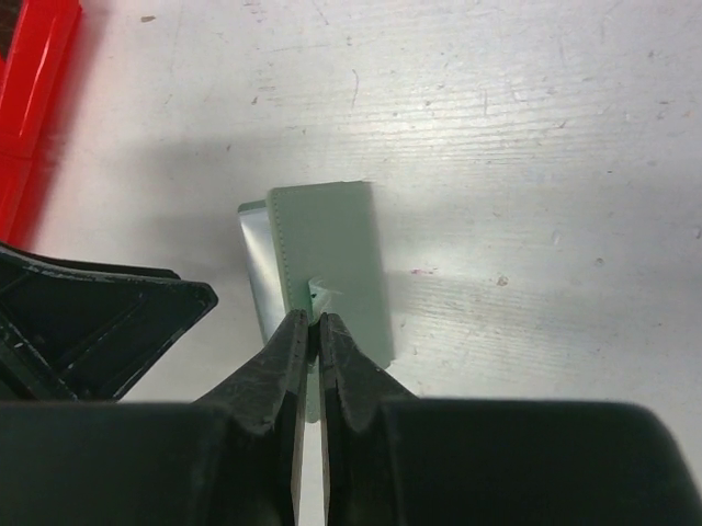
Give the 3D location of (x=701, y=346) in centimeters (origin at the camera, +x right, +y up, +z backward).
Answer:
(15.1, -3.6, -21.3)

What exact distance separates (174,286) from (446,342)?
143mm

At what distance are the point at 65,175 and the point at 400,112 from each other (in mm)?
274

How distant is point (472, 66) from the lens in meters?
0.229

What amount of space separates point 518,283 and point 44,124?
364mm

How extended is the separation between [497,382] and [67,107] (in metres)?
0.353

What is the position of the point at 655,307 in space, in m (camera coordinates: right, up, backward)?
(0.134, -0.020, -0.217)

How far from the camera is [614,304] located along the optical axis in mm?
224

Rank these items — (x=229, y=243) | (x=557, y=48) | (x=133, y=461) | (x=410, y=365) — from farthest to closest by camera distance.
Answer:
(x=229, y=243) → (x=410, y=365) → (x=557, y=48) → (x=133, y=461)

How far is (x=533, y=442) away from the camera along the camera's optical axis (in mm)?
33

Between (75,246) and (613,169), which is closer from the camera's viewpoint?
(613,169)

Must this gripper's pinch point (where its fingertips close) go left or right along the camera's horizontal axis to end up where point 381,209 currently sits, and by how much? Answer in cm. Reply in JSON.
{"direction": "right", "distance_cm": 2.8}

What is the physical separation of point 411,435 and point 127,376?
0.202 metres

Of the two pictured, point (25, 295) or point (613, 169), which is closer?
point (25, 295)

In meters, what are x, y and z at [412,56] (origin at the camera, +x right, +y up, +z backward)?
(0.031, 0.103, -0.240)

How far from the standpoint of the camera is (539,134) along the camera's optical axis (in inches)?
8.81

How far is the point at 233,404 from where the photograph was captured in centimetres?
7.5

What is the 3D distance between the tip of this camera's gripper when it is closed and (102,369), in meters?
0.111

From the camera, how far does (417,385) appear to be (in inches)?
10.62

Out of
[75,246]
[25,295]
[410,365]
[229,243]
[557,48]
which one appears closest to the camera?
[25,295]

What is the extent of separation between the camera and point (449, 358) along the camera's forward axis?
0.853ft

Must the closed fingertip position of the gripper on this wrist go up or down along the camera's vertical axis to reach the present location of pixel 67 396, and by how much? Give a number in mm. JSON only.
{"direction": "down", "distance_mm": 36}

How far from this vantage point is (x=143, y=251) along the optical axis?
13.32 inches

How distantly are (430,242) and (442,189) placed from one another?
1.12 inches

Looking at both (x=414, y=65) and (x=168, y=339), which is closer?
(x=168, y=339)

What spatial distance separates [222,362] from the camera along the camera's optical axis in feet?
1.071

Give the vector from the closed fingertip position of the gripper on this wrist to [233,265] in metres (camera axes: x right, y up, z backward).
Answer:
(-0.065, 0.016, -0.159)
